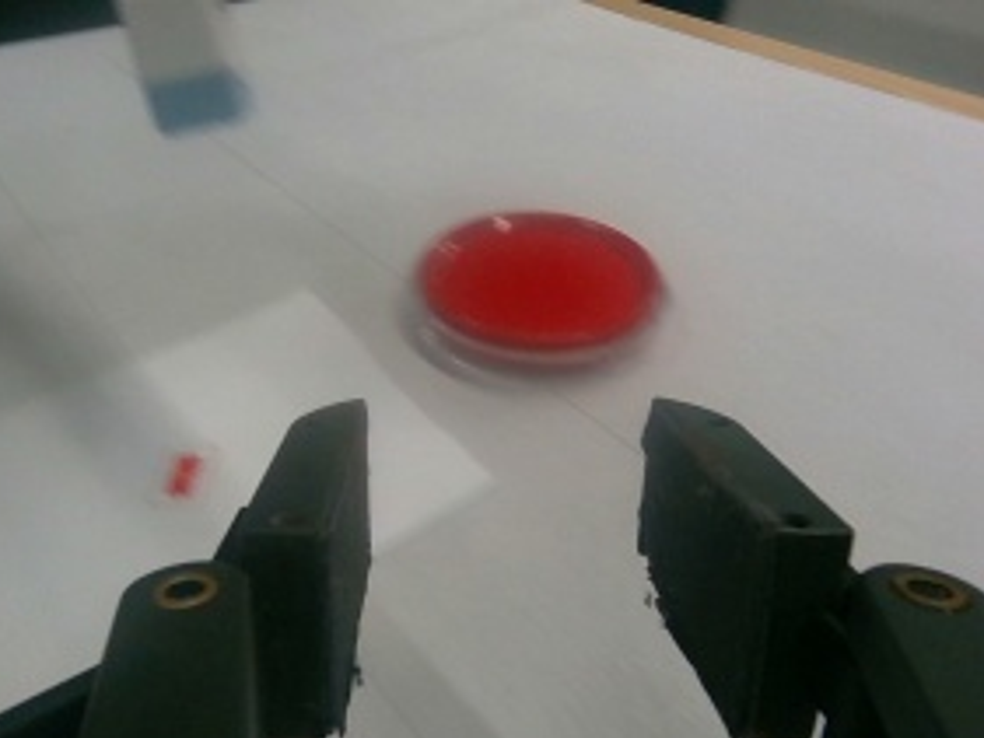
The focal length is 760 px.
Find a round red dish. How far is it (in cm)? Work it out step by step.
Pixel: (541, 285)
Edges: (421, 285), (660, 285)
Size in the image = 660 − 421 = 239 px
Real size ≈ 7.3 cm
Distance = focal length × real size / size in the image = 760 × 7.3 / 239 = 23.2 cm
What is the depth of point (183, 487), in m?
0.19
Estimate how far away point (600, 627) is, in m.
0.16
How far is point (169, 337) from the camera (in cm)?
24.1
